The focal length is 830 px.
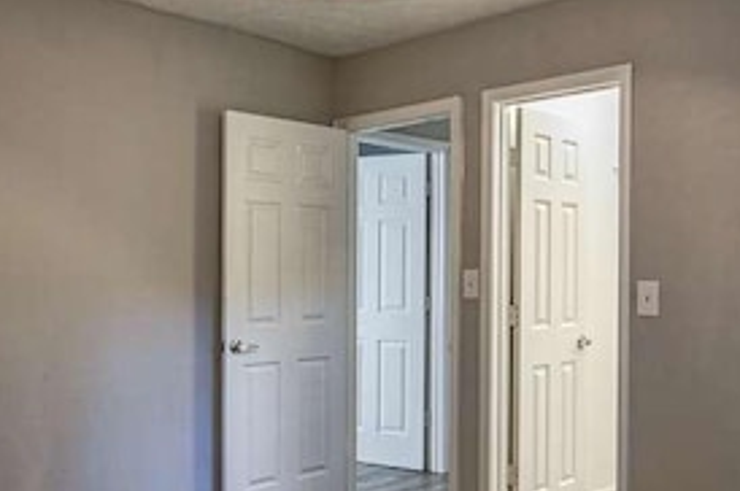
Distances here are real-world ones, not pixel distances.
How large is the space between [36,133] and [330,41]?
1.50 m

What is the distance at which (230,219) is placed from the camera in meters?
3.81

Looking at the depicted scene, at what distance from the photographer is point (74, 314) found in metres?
3.36

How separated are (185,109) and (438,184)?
78.3 inches

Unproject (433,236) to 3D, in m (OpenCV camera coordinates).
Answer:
(0.40, -0.05, 5.25)

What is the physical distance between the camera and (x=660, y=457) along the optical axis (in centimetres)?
303

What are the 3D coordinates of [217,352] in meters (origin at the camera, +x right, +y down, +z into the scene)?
(-0.71, 0.50, 3.83)

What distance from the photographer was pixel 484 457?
143 inches

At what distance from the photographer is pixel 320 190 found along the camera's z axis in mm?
4175

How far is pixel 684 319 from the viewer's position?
299 cm

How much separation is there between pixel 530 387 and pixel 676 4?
1.70 metres

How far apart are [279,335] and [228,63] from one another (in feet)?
4.31

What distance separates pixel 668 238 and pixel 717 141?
38cm

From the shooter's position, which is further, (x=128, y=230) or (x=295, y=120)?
(x=295, y=120)

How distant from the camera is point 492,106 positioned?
3.65m

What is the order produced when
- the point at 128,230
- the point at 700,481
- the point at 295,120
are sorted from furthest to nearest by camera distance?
the point at 295,120, the point at 128,230, the point at 700,481

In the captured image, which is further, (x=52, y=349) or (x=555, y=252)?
(x=555, y=252)

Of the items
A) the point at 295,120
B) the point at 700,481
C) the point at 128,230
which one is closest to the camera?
the point at 700,481

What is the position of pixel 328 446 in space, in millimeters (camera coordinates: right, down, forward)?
(-214, 1037, 4189)

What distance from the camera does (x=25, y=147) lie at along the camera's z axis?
324cm

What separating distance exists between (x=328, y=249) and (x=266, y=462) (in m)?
1.10

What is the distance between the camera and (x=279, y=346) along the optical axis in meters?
3.97
